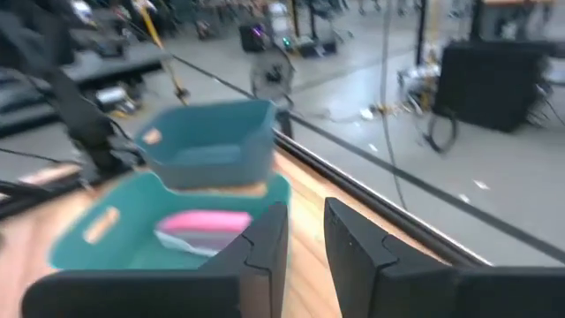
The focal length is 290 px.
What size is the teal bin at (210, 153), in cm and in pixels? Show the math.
Physical span ≈ 25.4 cm
Edges: (141, 152), (273, 140)
Apparent span = √((273 − 141)² + (152 − 140)²) = 133 px
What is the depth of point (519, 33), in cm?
212.8
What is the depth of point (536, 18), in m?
2.15
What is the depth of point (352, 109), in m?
2.69
